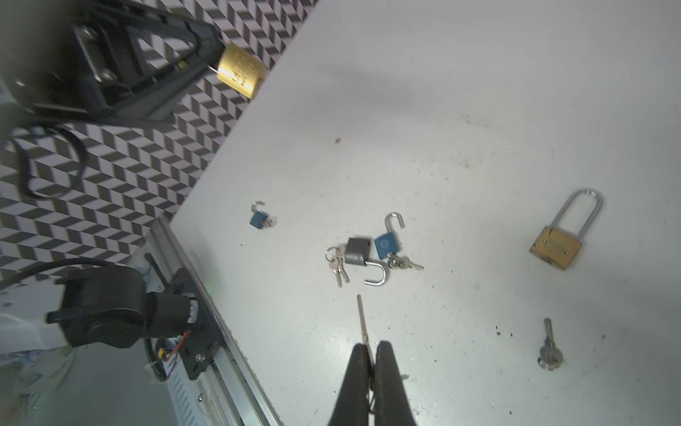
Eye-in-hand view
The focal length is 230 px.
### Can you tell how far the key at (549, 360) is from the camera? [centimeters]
19.1 centimeters

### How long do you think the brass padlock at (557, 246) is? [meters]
0.078 meters

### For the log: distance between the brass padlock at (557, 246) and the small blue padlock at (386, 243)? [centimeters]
15.7 centimeters

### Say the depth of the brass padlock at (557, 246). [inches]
8.1 inches

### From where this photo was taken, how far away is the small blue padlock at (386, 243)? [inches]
10.9 inches

